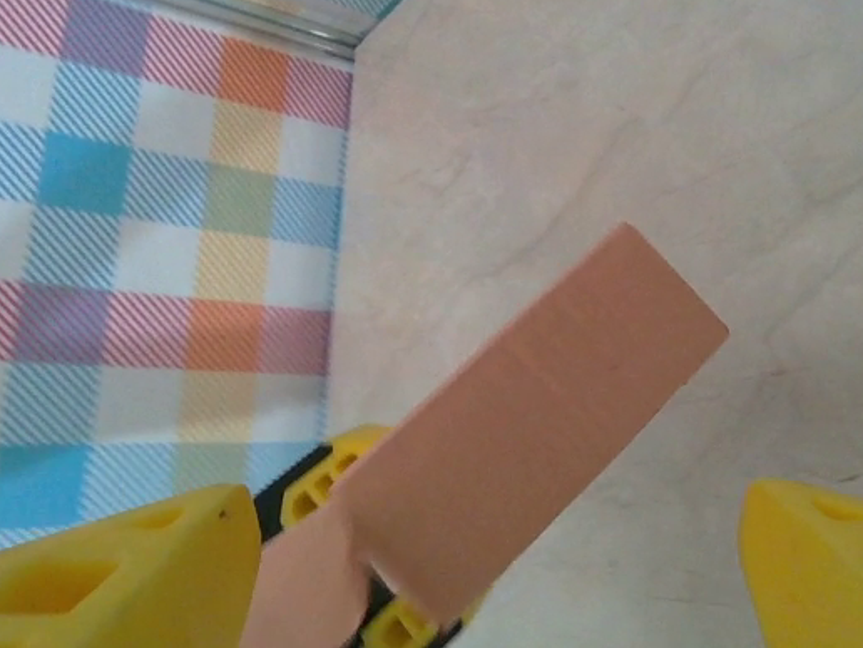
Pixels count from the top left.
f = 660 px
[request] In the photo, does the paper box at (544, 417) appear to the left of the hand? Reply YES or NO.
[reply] NO
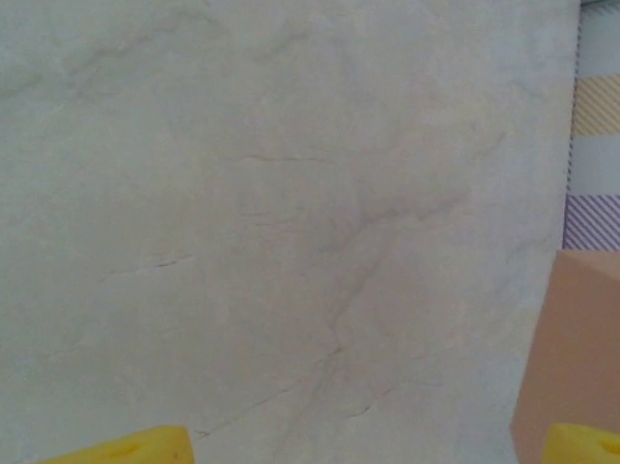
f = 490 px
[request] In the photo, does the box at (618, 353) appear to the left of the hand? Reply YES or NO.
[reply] NO
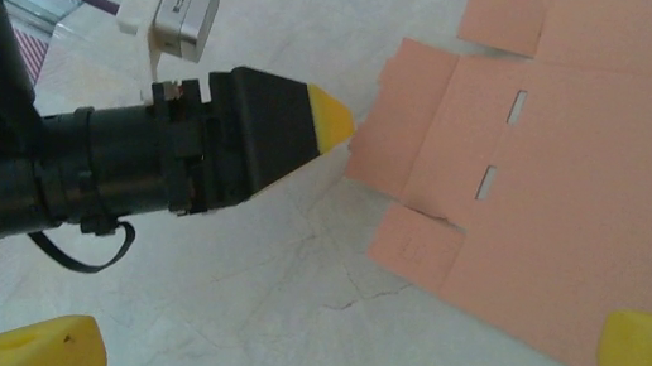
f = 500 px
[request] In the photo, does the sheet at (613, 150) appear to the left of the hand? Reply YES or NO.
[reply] NO
